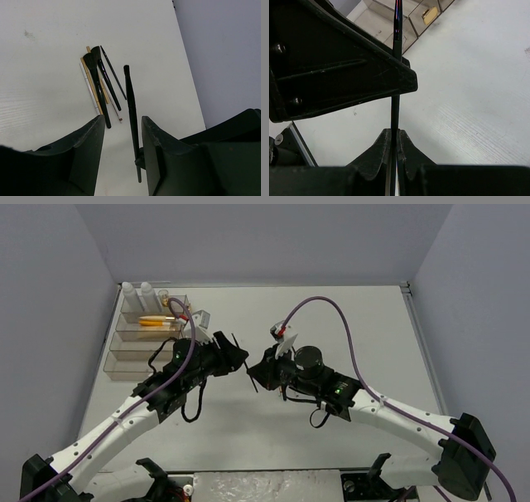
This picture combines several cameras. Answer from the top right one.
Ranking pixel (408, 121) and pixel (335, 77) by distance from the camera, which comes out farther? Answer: I think pixel (408, 121).
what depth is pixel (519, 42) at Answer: It's 367 mm away.
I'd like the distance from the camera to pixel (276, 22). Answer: Roughly 103 mm.
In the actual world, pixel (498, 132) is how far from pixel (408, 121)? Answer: My estimate is 156 mm.
